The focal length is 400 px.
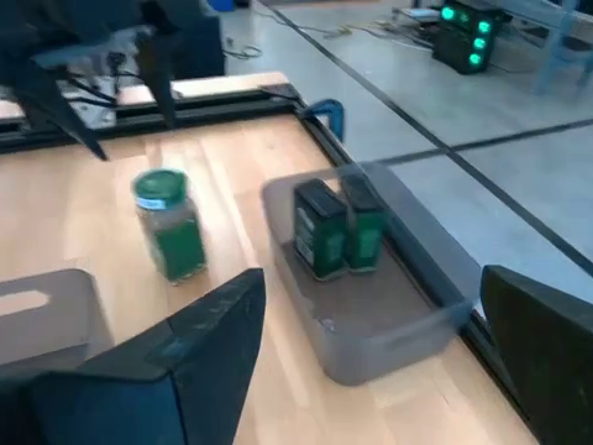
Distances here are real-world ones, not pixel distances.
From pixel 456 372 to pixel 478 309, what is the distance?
6.0cm

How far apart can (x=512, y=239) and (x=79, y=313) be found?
1690 millimetres

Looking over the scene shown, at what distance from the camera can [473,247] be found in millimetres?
1592

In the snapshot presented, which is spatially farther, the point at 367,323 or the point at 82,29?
the point at 367,323

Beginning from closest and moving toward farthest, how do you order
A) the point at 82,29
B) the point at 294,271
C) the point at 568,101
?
the point at 82,29
the point at 294,271
the point at 568,101

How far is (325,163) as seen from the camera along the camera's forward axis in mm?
572

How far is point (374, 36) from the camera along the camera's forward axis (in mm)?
3653

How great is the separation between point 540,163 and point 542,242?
2.208ft

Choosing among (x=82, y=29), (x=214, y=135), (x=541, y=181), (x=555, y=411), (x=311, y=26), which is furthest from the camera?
(x=311, y=26)

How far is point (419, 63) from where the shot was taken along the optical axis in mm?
3172

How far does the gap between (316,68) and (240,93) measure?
2.518 metres

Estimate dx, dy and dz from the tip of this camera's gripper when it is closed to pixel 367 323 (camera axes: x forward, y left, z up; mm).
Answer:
(260, -46, -75)

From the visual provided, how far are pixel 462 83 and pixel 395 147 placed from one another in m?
1.154

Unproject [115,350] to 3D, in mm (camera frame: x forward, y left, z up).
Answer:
(66, 29, -20)

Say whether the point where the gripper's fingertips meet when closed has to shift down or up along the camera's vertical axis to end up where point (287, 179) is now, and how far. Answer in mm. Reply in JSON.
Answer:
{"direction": "up", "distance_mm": 60}

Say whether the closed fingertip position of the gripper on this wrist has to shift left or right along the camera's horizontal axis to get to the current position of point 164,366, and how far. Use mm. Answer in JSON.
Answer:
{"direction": "left", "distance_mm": 39}

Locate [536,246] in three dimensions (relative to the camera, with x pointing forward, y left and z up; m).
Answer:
(1.598, -1.008, -0.101)

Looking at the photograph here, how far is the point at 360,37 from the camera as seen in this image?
360.8 cm

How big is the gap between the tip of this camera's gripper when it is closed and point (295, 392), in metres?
0.247

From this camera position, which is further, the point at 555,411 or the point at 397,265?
the point at 397,265

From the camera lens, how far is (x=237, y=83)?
789 millimetres

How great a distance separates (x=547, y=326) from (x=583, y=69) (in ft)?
12.738

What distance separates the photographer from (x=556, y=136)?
2.301m

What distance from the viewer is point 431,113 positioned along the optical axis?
2.509 m

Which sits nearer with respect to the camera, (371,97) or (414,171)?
(414,171)

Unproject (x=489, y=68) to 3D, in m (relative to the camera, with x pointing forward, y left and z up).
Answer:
(3.081, -1.556, 1.238)

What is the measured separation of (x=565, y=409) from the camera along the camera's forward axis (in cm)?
7.0
